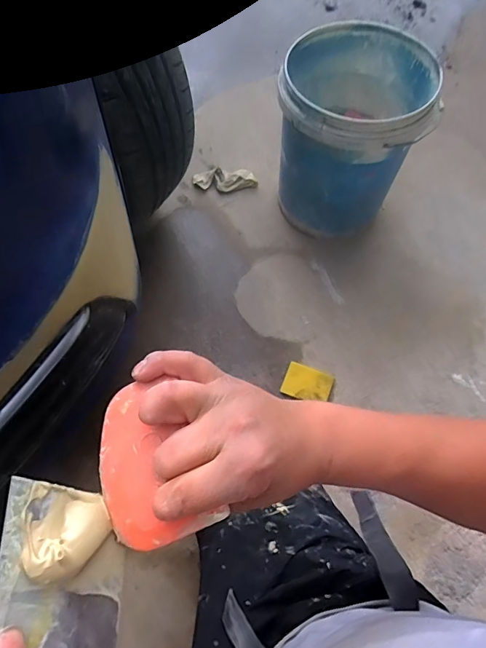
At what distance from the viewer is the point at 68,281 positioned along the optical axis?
1.293 feet

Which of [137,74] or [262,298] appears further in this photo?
[262,298]

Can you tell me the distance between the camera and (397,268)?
3.272ft

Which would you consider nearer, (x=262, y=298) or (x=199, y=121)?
(x=262, y=298)

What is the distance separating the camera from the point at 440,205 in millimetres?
1099

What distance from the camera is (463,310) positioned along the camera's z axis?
0.97 metres

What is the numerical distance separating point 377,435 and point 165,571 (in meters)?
0.67

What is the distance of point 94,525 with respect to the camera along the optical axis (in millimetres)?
252

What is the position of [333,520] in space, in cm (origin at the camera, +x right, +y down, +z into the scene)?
(11.9, 25.7, 55.1)

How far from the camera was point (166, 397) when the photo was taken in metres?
0.26

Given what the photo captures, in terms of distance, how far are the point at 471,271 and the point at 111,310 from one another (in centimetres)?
88.3

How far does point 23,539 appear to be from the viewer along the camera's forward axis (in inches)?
9.10

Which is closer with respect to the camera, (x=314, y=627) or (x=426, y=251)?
(x=314, y=627)

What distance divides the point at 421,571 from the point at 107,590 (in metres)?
0.71

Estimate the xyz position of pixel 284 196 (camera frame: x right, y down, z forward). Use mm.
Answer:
(104, -319, 1051)

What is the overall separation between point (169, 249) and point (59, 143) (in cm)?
66.7

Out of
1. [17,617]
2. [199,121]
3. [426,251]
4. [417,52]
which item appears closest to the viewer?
[17,617]

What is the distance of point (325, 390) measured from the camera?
90.4 cm

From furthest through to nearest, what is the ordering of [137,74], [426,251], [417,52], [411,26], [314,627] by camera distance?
[411,26]
[426,251]
[417,52]
[137,74]
[314,627]

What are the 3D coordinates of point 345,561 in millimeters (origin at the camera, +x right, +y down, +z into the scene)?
(119, 274, 486)

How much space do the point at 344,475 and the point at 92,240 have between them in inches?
12.67

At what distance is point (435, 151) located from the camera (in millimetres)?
1119

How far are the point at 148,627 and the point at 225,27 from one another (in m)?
1.69
